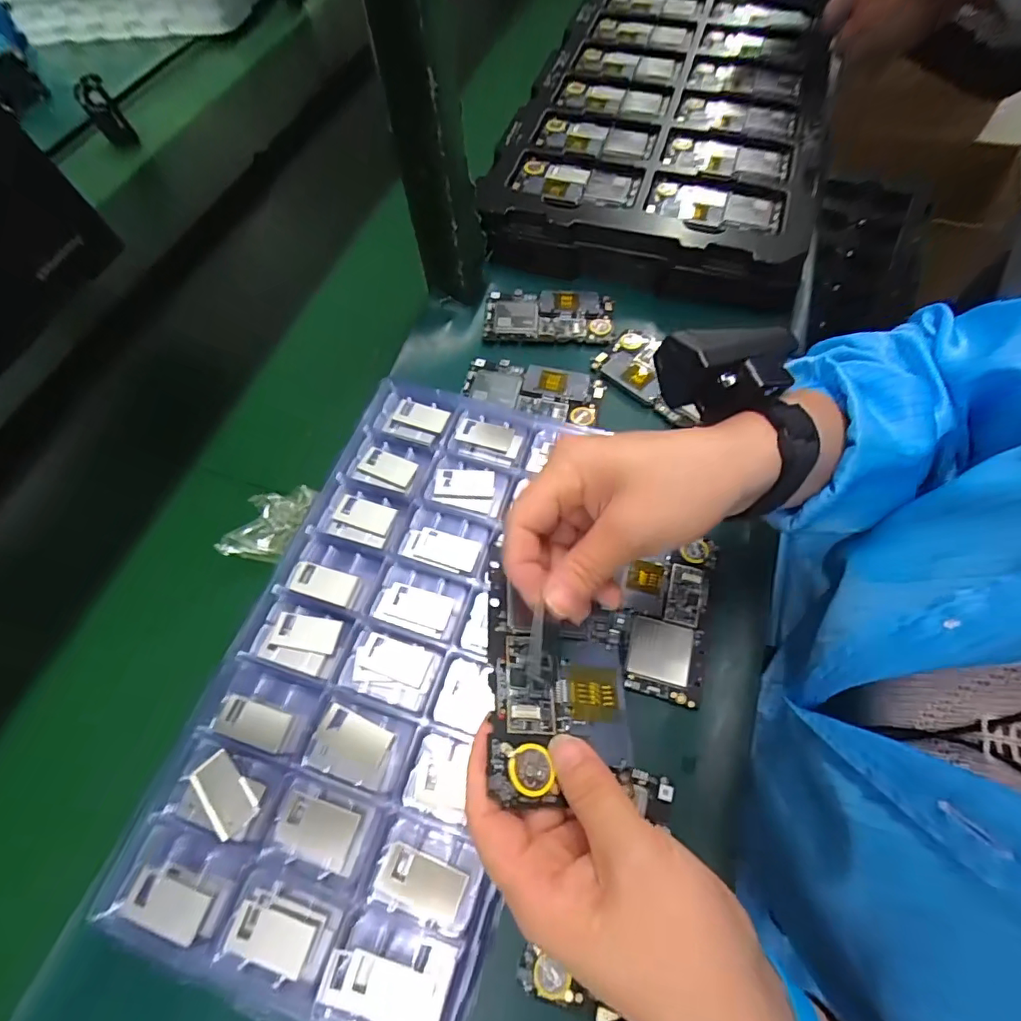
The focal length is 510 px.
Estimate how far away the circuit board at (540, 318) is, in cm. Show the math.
Endpoints: (484, 315), (612, 318)
Actual size ≈ 12.6 cm
Size in the image = √((612 − 484)² + (318 − 315)²) = 128 px
Depth = focal length × actual size / size in the image = 510 × 12.6 / 128 = 50.2 cm
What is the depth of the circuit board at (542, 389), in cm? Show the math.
Endpoints: (467, 372), (599, 404)
Actual size ≈ 12.3 cm
Size in the image = √((599 − 467)² + (404 − 372)²) = 136 px
Depth = focal length × actual size / size in the image = 510 × 12.3 / 136 = 46.1 cm
